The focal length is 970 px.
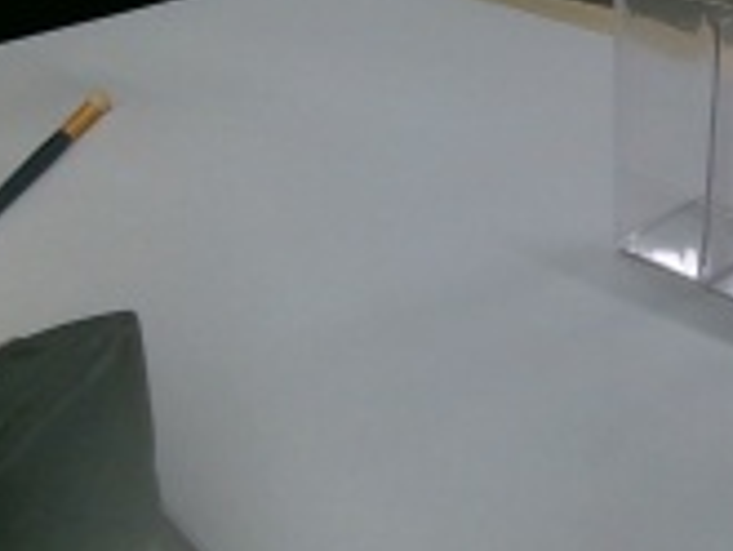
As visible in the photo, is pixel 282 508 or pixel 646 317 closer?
pixel 282 508

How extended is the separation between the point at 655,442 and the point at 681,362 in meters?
0.039

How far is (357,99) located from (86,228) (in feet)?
0.519

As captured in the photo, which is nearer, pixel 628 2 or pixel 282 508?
pixel 282 508

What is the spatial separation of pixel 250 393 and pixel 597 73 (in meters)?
0.292

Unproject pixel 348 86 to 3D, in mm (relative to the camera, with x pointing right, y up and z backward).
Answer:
(-7, 101, -523)

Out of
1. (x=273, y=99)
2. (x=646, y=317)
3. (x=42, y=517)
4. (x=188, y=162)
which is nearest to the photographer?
(x=42, y=517)

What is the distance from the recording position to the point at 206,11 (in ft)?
2.211

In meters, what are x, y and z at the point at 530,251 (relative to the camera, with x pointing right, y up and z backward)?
(0.062, 0.009, -0.357)

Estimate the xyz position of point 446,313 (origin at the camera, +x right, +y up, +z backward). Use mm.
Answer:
(28, -13, -328)

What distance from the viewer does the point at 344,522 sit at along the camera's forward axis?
253mm

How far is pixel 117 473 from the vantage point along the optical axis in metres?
0.088

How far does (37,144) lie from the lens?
49.8cm

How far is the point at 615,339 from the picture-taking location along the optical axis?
30.2cm

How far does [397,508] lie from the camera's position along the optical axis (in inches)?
9.97

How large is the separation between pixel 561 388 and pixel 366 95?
26.7 centimetres

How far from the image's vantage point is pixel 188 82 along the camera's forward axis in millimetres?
556

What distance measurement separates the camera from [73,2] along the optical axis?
1218mm

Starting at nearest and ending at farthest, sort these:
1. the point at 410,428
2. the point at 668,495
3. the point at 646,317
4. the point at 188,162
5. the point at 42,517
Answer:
the point at 42,517
the point at 668,495
the point at 410,428
the point at 646,317
the point at 188,162

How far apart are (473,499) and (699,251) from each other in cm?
12.3

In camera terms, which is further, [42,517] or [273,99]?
[273,99]

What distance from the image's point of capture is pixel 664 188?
1.034 feet
